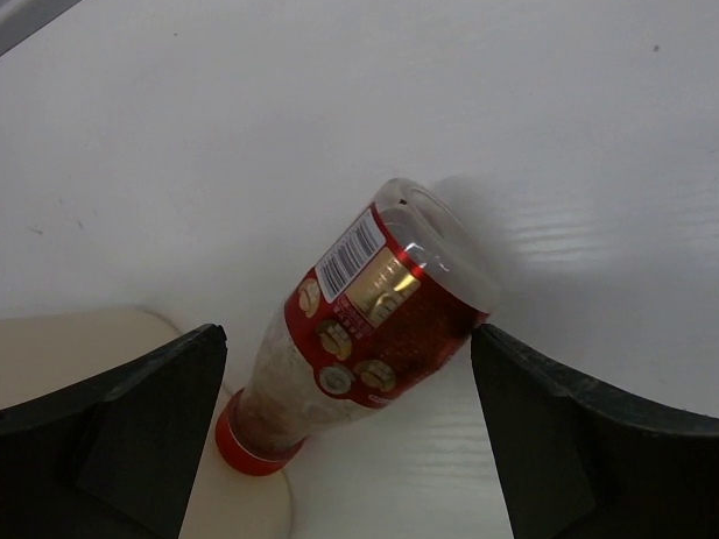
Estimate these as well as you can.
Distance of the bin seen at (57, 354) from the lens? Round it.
22 centimeters
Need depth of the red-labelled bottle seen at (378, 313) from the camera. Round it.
14 centimeters
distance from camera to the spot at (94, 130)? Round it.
30 centimeters
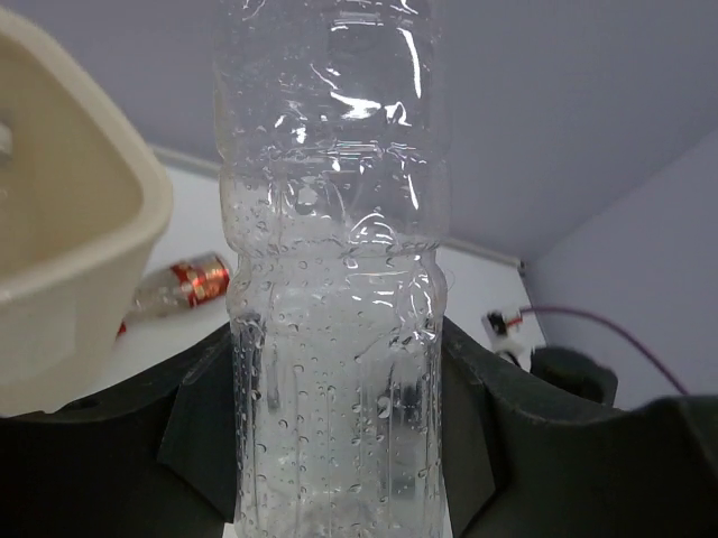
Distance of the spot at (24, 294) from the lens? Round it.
20 centimeters
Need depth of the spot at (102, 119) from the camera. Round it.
28 centimeters
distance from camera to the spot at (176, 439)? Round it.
9 centimeters
